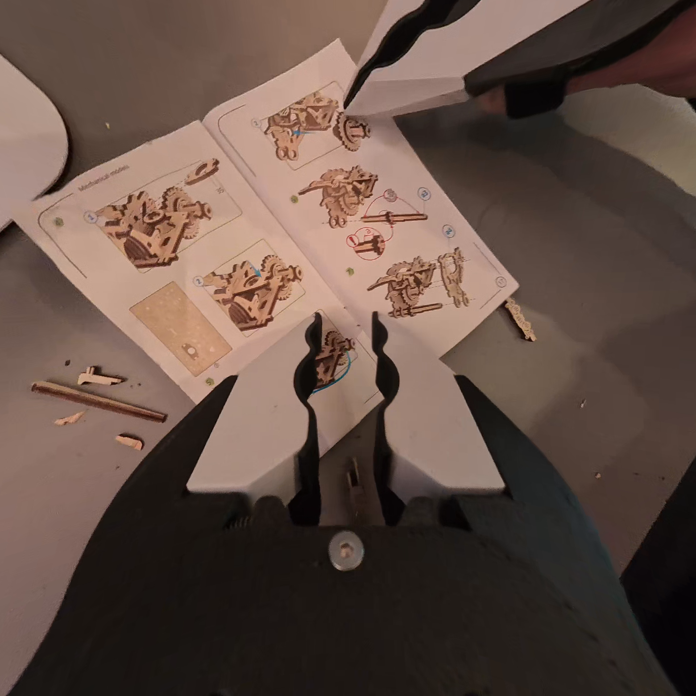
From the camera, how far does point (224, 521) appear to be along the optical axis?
57 millimetres

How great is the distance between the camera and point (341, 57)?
0.155 m

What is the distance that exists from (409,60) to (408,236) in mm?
71

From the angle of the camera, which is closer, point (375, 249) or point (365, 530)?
point (365, 530)

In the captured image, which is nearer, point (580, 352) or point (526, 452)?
point (526, 452)

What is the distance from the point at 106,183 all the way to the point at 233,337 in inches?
3.47

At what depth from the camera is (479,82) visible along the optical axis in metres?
0.110

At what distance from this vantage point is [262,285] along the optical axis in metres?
0.147

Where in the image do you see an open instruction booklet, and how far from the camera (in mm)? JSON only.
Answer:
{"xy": [263, 233], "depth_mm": 147}

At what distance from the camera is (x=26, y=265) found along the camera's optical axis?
0.426ft

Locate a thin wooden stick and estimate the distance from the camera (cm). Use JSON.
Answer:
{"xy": [98, 401], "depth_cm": 13.2}

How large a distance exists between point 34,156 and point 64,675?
184 millimetres

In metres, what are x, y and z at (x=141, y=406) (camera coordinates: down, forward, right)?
(0.028, 0.140, -0.099)

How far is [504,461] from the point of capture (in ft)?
0.222

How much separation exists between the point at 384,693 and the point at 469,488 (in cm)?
3.6

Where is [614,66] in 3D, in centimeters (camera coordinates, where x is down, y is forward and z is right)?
(-11.2, 11.6, 10.6)

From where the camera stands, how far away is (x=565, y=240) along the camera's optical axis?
0.604 feet

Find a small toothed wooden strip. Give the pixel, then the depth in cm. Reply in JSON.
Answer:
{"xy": [521, 320], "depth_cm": 17.4}

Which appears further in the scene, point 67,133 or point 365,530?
point 67,133

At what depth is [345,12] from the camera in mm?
156
